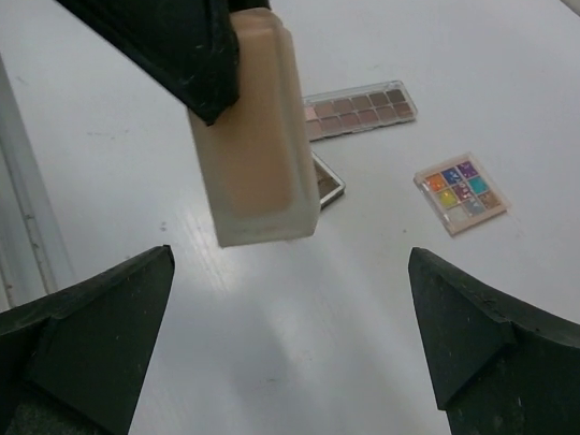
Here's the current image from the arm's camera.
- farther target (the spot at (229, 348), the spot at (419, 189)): The spot at (419, 189).
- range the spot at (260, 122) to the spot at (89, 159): 34 cm.
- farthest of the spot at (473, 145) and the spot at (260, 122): The spot at (473, 145).
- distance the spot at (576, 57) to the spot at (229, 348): 55 cm.
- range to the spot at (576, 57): 52 cm.
